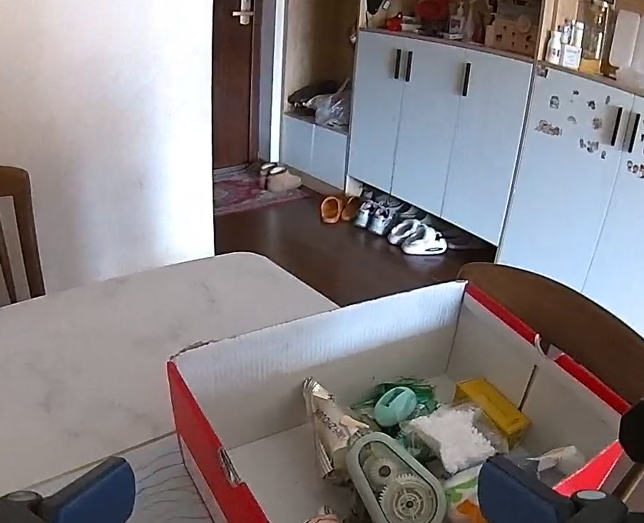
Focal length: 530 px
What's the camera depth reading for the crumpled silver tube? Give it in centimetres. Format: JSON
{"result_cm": 38.8}
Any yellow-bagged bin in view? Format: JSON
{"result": false}
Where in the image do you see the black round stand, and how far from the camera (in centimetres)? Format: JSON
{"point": null, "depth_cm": null}
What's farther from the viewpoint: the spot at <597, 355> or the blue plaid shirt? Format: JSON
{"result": null}
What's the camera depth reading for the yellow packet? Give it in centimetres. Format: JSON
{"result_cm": 43.6}
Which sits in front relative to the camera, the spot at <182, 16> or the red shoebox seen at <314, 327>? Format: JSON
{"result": "red shoebox seen at <314, 327>"}
